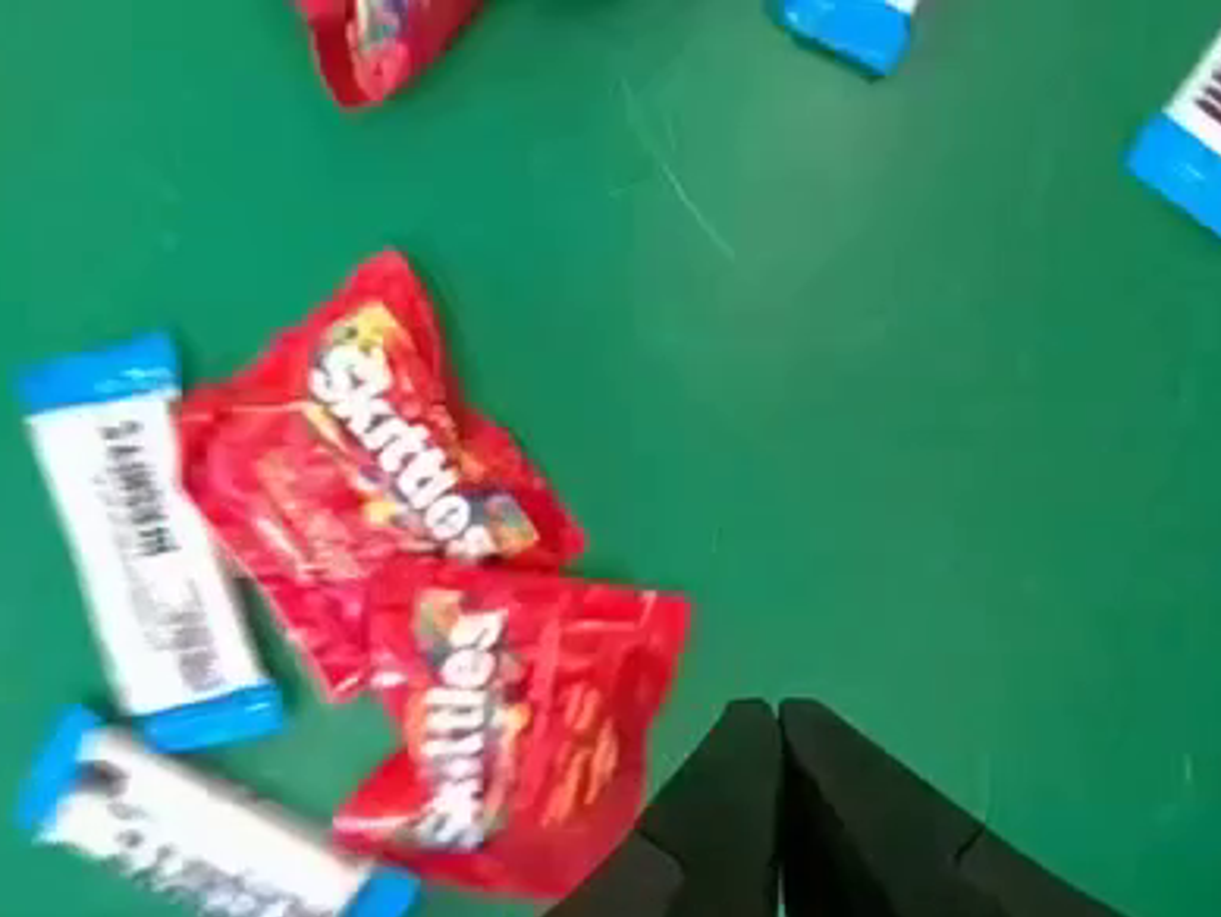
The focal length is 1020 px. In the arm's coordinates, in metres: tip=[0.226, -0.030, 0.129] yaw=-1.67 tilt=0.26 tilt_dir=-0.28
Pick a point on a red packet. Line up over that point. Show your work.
Red packet: at (528, 657)
Spot straight below the gripper: (707, 597)
Offset right in the picture ≈ -0.042 m
Offset up in the picture ≈ -0.013 m
Picture right, in the arm's axes = (cos(yaw), sin(yaw)) = (cos(-1.67), sin(-1.67)) = (-0.099, -0.995)
Picture up, in the arm's axes = (-sin(yaw), cos(yaw)) = (0.995, -0.099)
Move = offset right × picture right + offset up × picture up = -0.042 × (-0.099, -0.995) + (-0.013) × (0.995, -0.099) = (-0.009, 0.043) m
New position = tip + move = (0.226, -0.030) + (-0.009, 0.043) = (0.217, 0.013) m
Distance to move = √((-0.009)² + 0.043²) = 0.044 m
Lined up already (within 0.02 m)? 0.044 ≥ 0.02, so no
